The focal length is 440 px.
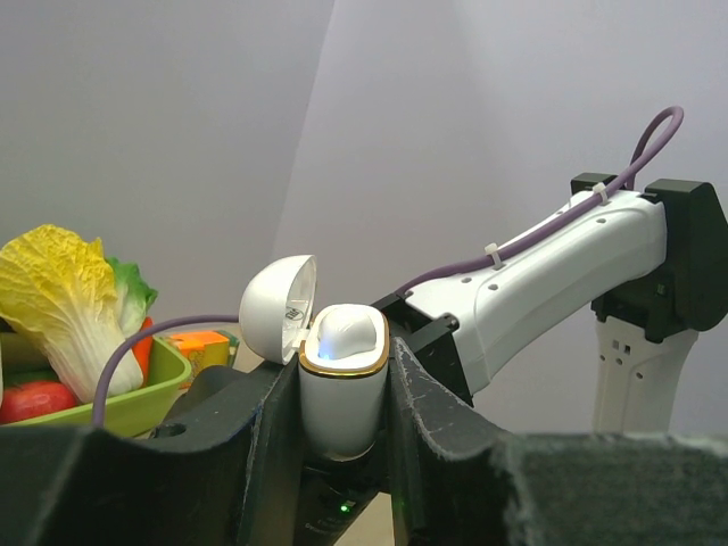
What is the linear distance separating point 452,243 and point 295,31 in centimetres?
53.7

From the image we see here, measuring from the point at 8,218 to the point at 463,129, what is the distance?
722mm

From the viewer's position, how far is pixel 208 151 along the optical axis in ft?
2.668

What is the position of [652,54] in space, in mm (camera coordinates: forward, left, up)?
(667, -427, 339)

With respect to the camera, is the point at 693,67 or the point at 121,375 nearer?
the point at 121,375

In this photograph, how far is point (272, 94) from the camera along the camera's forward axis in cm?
89.6

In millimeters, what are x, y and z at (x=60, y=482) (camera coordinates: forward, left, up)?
(31, 22, -15)

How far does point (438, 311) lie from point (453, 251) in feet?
1.955

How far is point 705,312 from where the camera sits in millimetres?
318

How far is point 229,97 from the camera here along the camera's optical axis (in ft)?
2.664

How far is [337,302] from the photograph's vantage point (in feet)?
3.152

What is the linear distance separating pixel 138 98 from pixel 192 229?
0.247 metres

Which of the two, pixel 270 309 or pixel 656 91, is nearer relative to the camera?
pixel 270 309

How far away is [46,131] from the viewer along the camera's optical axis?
0.586 m

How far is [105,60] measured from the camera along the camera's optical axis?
61.9 centimetres

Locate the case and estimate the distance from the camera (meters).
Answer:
[340, 415], 0.104 meters

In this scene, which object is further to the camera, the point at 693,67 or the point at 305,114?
the point at 305,114

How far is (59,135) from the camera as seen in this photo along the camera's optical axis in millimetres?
601
